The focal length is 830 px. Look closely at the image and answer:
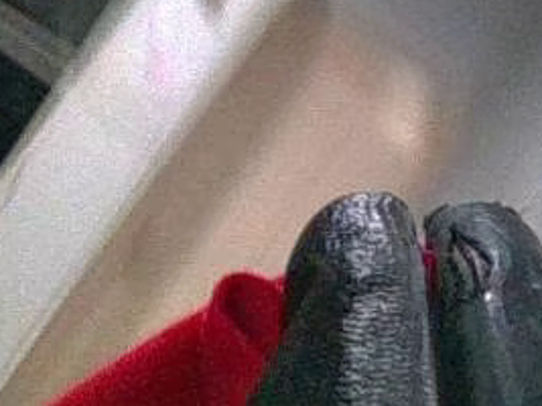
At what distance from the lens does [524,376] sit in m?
0.063

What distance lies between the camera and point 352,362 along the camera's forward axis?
6.3 cm

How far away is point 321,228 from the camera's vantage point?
0.271ft

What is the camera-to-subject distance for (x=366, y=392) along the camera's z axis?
2.38 inches

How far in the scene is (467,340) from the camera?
68 millimetres

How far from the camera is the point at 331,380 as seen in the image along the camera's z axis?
2.43 inches

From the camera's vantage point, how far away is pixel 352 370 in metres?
0.062

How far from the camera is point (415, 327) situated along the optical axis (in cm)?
6.7
